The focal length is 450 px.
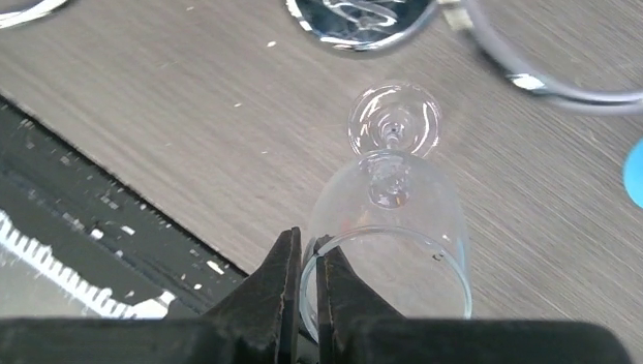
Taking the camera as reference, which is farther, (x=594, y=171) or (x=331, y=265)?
(x=594, y=171)

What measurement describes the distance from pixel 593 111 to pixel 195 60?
355 millimetres

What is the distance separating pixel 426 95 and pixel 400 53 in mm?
43

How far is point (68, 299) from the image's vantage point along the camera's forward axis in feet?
1.504

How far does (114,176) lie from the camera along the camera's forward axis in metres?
0.442

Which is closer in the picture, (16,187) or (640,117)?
(640,117)

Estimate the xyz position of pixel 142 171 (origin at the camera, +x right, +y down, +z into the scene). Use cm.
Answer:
(-17.4, -1.0, 43.3)

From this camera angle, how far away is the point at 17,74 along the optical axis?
42.9 centimetres

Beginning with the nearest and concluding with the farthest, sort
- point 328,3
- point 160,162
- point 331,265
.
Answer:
point 331,265 < point 328,3 < point 160,162

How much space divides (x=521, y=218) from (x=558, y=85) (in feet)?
0.396

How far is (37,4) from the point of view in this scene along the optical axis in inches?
16.41

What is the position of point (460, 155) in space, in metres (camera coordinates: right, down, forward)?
(0.125, -0.024, 0.403)

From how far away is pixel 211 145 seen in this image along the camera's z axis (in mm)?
422

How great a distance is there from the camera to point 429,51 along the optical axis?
39.1 centimetres

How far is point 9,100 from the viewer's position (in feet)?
1.435

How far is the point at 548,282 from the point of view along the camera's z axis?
0.413 m

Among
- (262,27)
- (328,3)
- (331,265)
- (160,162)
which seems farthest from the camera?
(160,162)

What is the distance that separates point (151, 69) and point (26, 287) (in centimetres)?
26.7

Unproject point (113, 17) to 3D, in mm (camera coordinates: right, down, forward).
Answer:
(-192, -152, 412)

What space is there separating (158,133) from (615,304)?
458 mm

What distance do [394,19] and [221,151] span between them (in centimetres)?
19.4

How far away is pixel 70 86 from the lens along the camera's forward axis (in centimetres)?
42.6

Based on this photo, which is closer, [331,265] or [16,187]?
[331,265]
